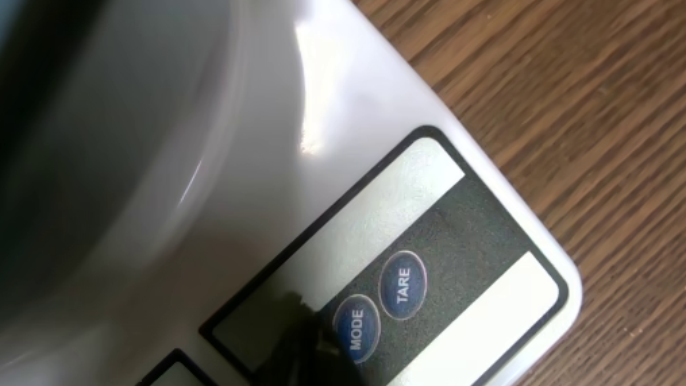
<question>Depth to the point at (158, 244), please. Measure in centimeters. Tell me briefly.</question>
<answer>Maybe 9.2 cm.</answer>
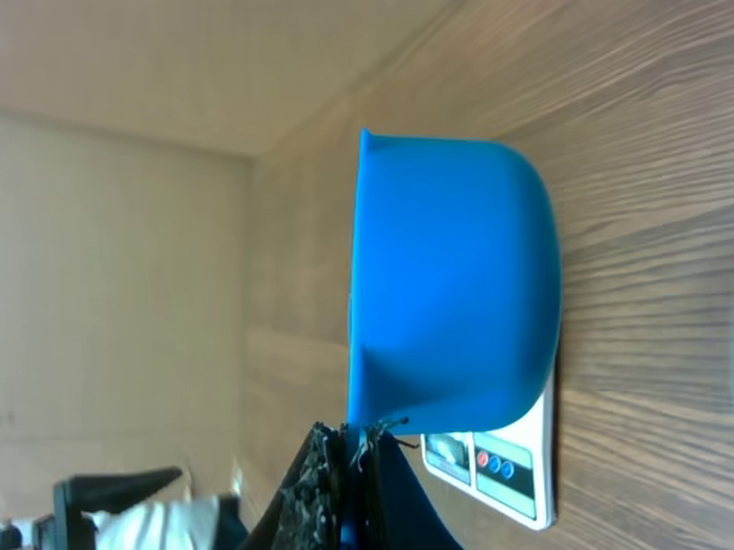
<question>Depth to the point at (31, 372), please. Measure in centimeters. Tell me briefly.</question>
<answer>Maybe 93.6 cm.</answer>
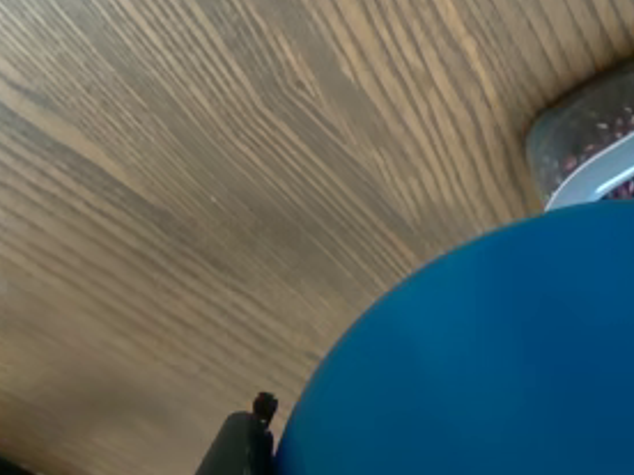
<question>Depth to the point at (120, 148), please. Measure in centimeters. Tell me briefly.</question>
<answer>Maybe 33.1 cm.</answer>
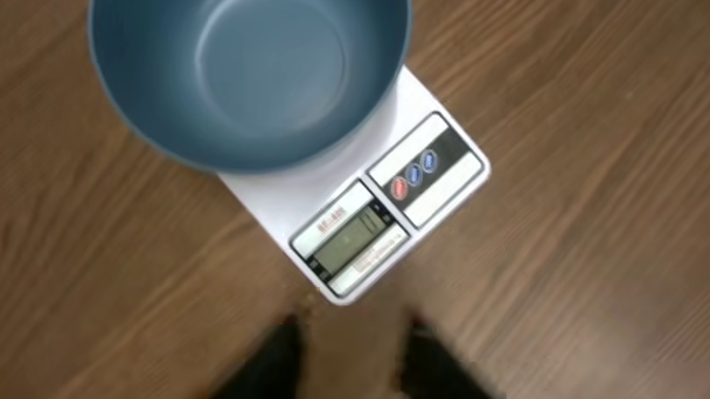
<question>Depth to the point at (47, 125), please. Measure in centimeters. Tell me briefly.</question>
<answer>Maybe 30.0 cm.</answer>
